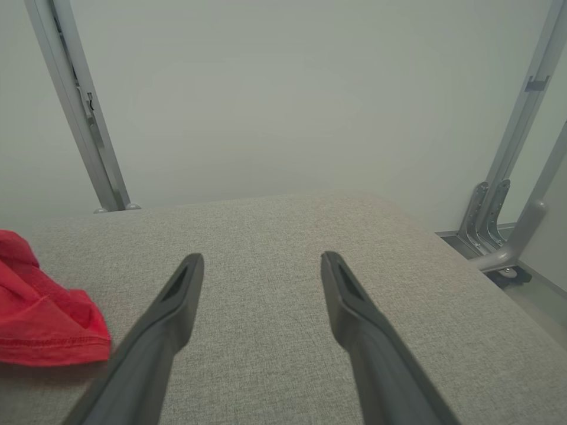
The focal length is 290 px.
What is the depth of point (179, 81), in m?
0.601
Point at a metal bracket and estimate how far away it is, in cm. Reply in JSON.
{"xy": [488, 228], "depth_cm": 85.5}
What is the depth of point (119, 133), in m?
0.650
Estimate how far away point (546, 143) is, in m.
0.731
